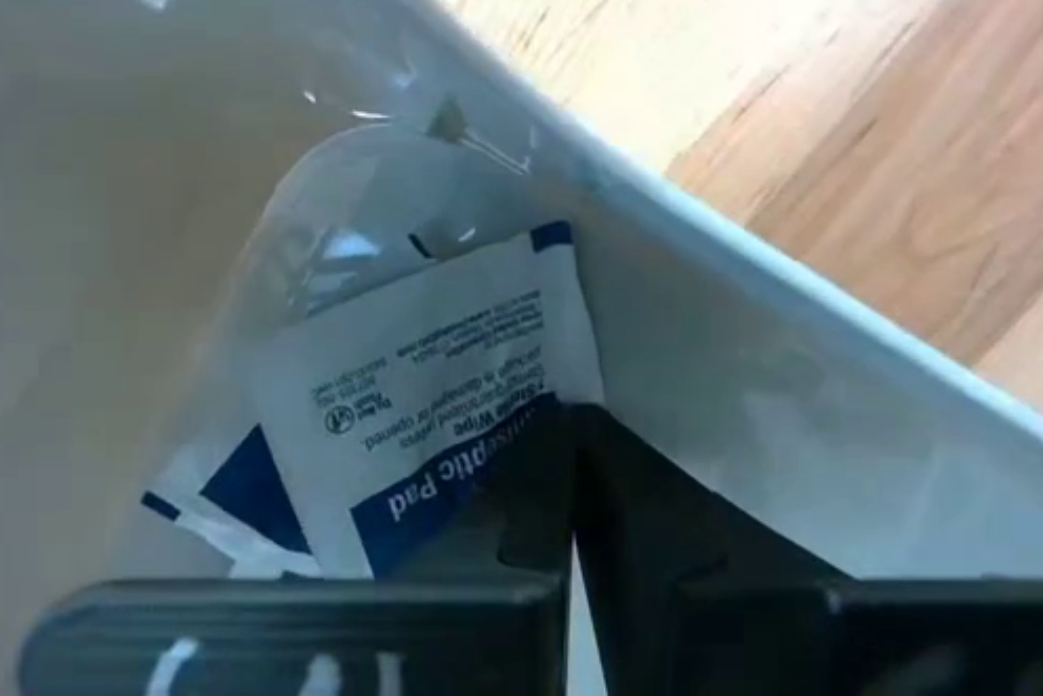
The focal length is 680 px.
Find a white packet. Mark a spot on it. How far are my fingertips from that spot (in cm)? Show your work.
Where the fingertips would meet: pixel (577, 443), depth: about 11.0 cm
White packet: pixel (404, 383), depth: about 10.9 cm
Ahead = object depth - fingertip depth = 10.9 - 11.0 = -0.1 cm
Right of the fingertips: about -2.8 cm
Down from the fingertips: about -1.0 cm
Total distance = sqrt(ahead^2 + right^2 + down^2) = sqrt((-0.1)^2 + (-2.8)^2 + (-1.0)^2) = 3.0 cm
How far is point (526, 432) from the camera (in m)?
0.092
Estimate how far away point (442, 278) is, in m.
0.108
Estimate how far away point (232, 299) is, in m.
0.116
